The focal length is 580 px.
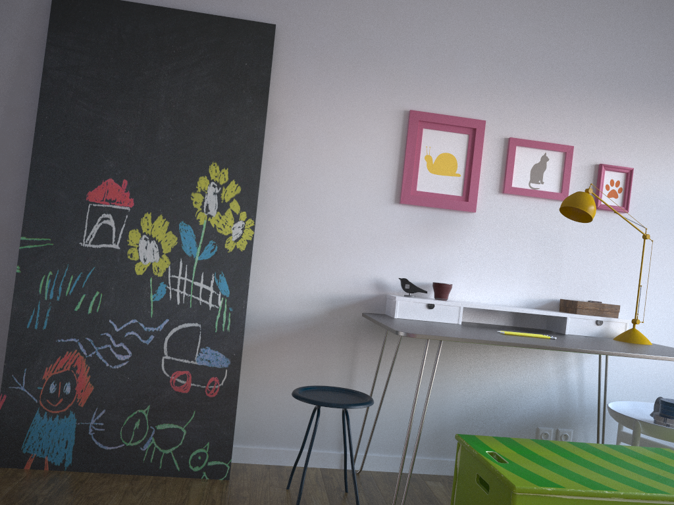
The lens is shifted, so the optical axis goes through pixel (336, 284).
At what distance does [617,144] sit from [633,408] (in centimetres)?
129

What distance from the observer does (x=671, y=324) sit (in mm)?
2962

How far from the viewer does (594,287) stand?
2.90 m

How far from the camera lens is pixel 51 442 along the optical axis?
2395mm

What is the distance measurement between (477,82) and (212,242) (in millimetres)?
1468

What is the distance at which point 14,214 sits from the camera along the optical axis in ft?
8.36

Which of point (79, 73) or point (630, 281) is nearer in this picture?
point (79, 73)

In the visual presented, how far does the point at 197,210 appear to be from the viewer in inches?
99.6

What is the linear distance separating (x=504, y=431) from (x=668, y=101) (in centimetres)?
184

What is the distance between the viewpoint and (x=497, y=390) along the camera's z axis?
286cm

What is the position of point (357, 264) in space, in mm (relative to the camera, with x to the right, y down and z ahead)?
(95, -97, 2747)

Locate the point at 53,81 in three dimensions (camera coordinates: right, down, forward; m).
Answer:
(-1.21, -0.87, 2.48)

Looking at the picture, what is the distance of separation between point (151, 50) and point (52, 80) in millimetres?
430

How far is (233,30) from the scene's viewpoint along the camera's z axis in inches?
102

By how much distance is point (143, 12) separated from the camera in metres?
2.55

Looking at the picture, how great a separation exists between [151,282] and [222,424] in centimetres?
68

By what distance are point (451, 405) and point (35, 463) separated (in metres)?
1.85

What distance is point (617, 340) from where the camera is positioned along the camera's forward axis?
260 cm

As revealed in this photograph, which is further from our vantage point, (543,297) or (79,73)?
(543,297)

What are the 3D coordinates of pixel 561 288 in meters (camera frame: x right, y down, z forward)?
(1.11, 0.02, 2.88)

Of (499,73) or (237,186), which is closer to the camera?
(237,186)
